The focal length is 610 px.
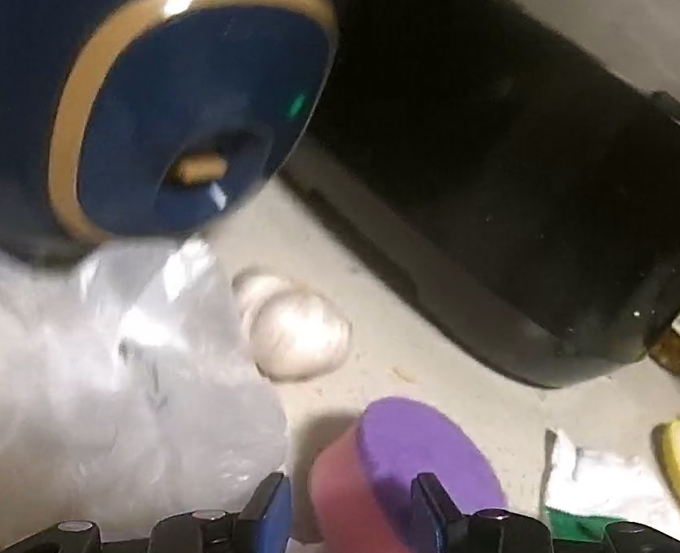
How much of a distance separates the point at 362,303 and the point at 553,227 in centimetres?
10.8

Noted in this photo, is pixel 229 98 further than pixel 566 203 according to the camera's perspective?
No

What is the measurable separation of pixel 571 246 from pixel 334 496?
7.23 inches

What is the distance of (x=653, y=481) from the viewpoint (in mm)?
315

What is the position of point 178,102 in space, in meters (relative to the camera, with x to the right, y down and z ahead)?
(-0.050, -0.055, 0.180)

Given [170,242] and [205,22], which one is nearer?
[205,22]

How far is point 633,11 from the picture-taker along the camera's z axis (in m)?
0.497

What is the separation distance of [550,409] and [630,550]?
26.1 centimetres

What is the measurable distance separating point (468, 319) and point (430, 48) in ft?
0.471

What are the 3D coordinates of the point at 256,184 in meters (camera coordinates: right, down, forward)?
(-0.034, -0.038, 0.248)

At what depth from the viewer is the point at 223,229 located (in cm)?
32.2

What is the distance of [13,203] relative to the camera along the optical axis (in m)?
0.181

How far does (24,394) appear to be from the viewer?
18.6 centimetres

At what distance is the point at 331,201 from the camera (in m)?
0.358

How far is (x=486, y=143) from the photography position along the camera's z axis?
289 mm

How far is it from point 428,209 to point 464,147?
0.038m

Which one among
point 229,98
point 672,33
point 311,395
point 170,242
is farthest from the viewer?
point 672,33

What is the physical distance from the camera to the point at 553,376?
325mm

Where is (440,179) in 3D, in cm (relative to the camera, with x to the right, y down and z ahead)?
(5.0, -5.0, 30.6)

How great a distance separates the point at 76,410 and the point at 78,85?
10.3cm

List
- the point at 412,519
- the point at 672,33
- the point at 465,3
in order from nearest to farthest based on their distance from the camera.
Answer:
1. the point at 412,519
2. the point at 465,3
3. the point at 672,33

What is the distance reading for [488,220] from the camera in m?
0.295

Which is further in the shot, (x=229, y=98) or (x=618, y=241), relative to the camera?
(x=618, y=241)
